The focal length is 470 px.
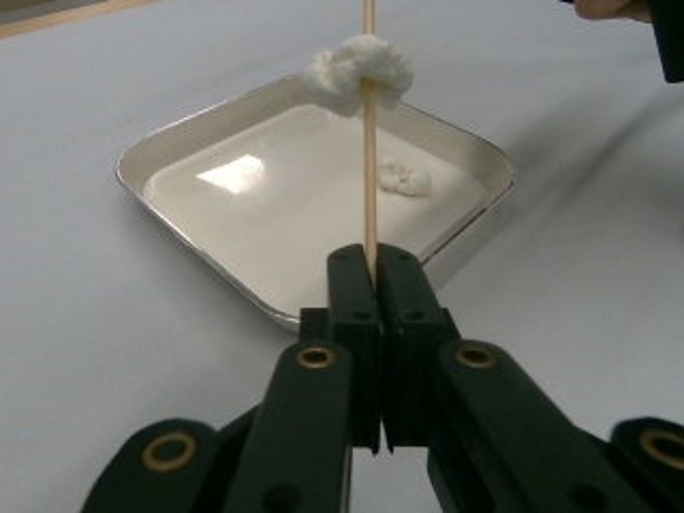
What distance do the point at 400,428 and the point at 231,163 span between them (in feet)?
0.644

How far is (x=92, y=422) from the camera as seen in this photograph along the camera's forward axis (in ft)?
0.477

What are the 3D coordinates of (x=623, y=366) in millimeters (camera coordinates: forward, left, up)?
(173, -103, -40)

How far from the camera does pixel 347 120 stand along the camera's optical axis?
0.280 m

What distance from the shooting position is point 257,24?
390 millimetres

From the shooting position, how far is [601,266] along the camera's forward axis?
0.209 metres

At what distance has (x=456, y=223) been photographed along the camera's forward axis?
220mm

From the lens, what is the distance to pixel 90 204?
21.9 centimetres

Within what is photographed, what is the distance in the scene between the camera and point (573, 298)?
19.5cm

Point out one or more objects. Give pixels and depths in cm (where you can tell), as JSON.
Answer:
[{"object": "white tray", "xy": [189, 137], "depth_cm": 24.4}, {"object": "thin wooden skewer", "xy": [366, 161]}]

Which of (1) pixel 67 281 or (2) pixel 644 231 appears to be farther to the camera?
(2) pixel 644 231

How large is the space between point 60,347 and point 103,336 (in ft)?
0.049

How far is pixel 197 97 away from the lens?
0.297 meters

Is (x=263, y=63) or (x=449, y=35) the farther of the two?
(x=449, y=35)

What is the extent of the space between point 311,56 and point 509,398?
0.337 meters

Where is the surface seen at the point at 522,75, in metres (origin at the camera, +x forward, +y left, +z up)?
(0.341, -0.131, 0.131)

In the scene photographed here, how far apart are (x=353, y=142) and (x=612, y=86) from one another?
0.206m

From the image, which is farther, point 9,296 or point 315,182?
point 315,182
